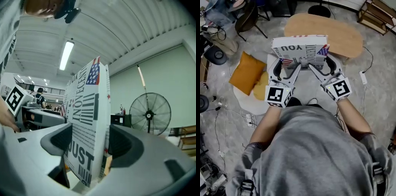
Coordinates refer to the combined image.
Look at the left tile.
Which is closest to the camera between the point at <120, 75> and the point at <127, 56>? Closer: the point at <127, 56>
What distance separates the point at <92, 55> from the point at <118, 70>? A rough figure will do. It's about 1.0 metres.
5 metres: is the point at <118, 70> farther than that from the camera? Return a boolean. False
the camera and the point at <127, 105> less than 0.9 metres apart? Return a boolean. False
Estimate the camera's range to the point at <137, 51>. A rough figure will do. Its depth is about 1.2 metres.
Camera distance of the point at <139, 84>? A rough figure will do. Estimated at 1.5 metres.
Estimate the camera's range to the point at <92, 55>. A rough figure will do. Estimated at 1.6 metres.
